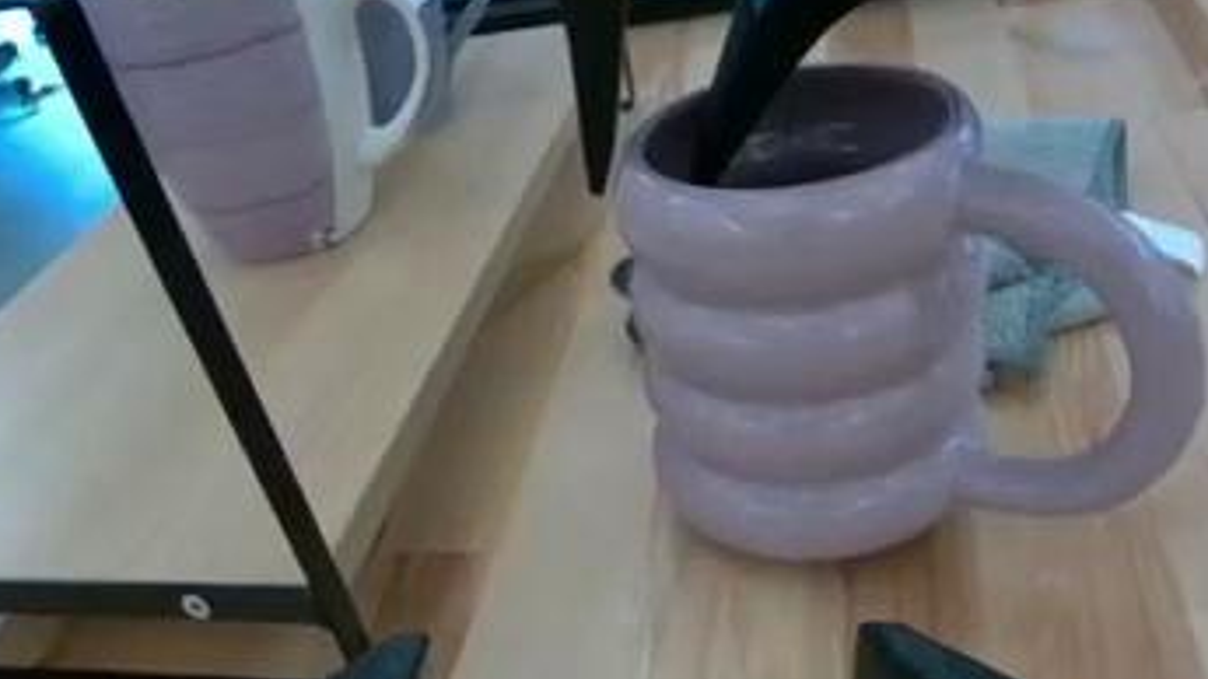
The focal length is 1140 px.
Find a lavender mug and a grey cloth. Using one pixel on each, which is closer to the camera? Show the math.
Lavender mug: pixel (807, 281), depth ≈ 24.3 cm
Grey cloth: pixel (1069, 152), depth ≈ 41.3 cm
Depths: 24.3 < 41.3
Answer: lavender mug
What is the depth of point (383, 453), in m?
0.301
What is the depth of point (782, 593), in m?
0.295
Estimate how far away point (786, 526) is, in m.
0.282
